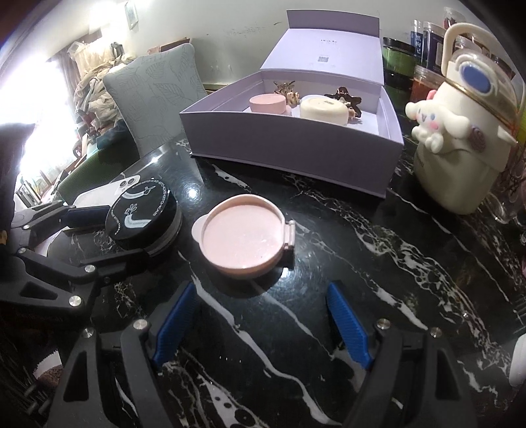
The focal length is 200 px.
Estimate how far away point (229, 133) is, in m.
0.182
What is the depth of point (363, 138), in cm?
12.9
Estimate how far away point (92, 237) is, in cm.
17.2
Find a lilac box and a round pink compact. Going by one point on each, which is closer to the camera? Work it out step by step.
Lilac box: at (282, 145), depth ≈ 16.9 cm
Round pink compact: at (243, 236), depth ≈ 12.9 cm
Comparison: 12.9 < 16.9
Closer to the camera: round pink compact
